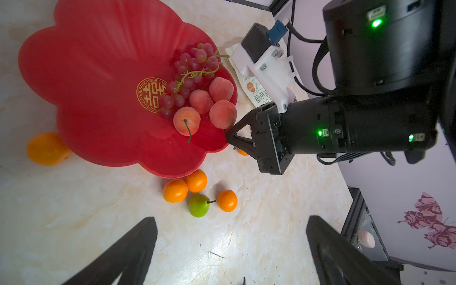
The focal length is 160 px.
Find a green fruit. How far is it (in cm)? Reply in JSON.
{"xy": [198, 205], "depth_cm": 23.0}
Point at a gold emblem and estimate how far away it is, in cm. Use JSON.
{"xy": [151, 88], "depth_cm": 25.7}
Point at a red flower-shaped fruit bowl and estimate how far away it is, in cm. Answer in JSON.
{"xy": [113, 45], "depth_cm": 22.6}
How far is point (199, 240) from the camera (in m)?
0.243
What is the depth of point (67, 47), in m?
0.178
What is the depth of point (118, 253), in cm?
6.6
